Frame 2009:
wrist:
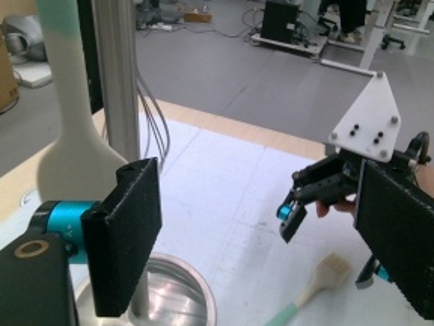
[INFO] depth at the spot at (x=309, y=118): 207 centimeters
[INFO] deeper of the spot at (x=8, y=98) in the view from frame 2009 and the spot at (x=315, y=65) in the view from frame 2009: the spot at (x=315, y=65) in the view from frame 2009
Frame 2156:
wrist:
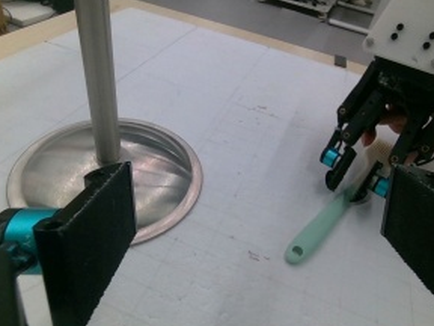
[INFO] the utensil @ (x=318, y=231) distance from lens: 25 centimeters
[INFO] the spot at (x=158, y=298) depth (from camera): 20 centimeters
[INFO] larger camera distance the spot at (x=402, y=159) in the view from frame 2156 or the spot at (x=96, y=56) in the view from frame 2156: the spot at (x=402, y=159) in the view from frame 2156
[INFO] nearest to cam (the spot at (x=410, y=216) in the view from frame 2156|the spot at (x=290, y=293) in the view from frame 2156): the spot at (x=410, y=216) in the view from frame 2156
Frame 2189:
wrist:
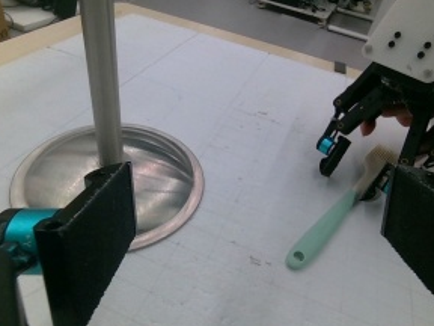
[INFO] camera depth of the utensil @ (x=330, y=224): 27 centimeters
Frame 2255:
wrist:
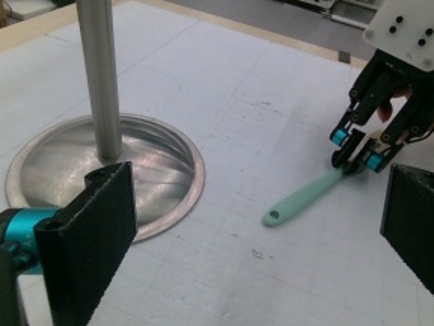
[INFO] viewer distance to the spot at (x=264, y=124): 34 centimeters
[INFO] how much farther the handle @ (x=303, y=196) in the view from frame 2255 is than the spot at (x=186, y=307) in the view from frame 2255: 8 centimeters
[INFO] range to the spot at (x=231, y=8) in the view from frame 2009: 414 centimeters
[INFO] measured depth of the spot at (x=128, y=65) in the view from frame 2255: 40 centimeters
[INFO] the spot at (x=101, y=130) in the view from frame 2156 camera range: 24 centimeters
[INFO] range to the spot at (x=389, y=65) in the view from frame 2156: 25 centimeters
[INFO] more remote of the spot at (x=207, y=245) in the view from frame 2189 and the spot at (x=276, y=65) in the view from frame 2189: the spot at (x=276, y=65) in the view from frame 2189
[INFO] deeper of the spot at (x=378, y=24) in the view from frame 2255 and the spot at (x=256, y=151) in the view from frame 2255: the spot at (x=256, y=151) in the view from frame 2255
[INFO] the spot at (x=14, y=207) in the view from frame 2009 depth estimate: 44 centimeters
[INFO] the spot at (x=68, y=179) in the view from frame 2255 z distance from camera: 25 centimeters
